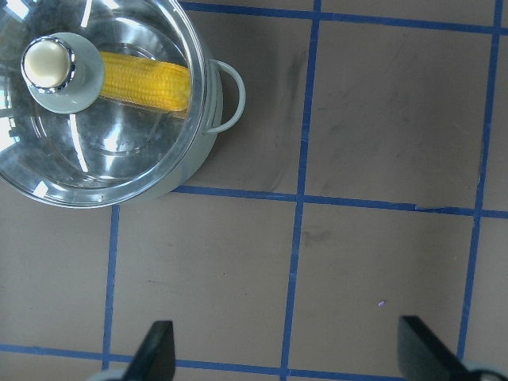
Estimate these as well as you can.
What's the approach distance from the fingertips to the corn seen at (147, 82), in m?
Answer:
0.240 meters forward.
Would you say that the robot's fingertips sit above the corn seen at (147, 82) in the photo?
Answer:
No.
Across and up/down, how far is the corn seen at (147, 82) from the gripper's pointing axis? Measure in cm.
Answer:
The in-plane displacement from the gripper axis to the corn seen at (147, 82) amounts to 12.7 centimeters to the left and 15.0 centimeters up.
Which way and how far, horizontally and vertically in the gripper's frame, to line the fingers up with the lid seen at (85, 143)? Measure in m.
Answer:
In the gripper's own frame, pointing the fingers straight at the lid seen at (85, 143) calls for a shift of 0.214 meters to the left and 0.088 meters up.
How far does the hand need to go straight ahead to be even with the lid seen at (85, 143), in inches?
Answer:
About 11.1 inches.
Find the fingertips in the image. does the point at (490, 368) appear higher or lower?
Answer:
In the image, the point at (490, 368) appears lower than the fingertips.
